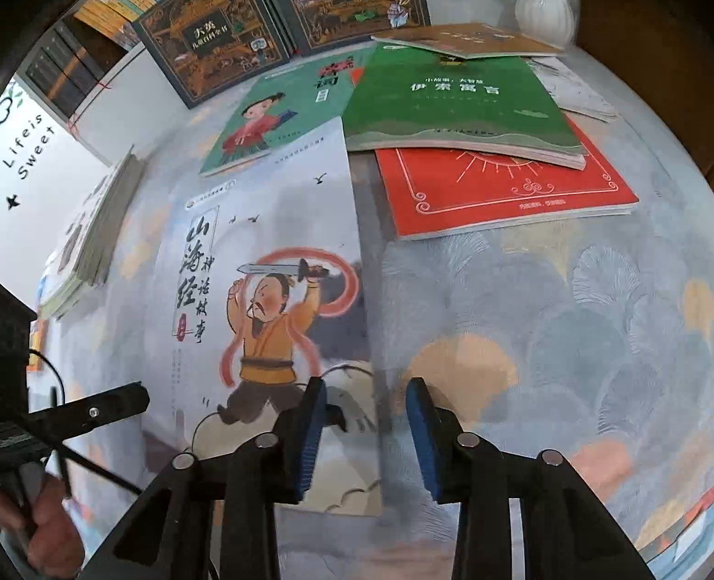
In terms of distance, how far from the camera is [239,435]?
12.8 centimetres

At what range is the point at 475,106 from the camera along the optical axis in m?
0.155

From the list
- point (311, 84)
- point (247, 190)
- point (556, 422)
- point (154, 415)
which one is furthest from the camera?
point (311, 84)

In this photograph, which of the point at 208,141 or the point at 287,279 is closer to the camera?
the point at 287,279

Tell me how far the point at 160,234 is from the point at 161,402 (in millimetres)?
150

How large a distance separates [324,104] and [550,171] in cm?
19.1

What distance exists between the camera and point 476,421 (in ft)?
0.341

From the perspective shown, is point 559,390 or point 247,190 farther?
point 247,190

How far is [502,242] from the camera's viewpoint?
130 millimetres

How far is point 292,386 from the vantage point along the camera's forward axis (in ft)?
0.428

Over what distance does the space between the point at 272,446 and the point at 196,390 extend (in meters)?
0.103

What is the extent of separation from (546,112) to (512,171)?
2.92 inches

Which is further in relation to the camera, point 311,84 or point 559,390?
point 311,84

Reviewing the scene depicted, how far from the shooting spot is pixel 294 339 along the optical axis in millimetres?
139

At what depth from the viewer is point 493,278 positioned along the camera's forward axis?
4.91 inches

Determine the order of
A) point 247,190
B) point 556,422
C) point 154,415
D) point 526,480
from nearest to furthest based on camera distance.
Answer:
1. point 526,480
2. point 556,422
3. point 154,415
4. point 247,190

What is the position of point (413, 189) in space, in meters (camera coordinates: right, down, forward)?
(0.031, -0.056, 0.149)

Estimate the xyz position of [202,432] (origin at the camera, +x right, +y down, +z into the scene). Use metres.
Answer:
(-0.092, 0.082, 0.134)

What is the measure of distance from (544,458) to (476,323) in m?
0.069

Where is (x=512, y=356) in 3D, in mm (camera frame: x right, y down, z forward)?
(69, 29, 110)

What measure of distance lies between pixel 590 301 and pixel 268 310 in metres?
0.172

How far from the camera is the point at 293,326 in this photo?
142mm

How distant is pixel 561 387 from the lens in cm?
9.8
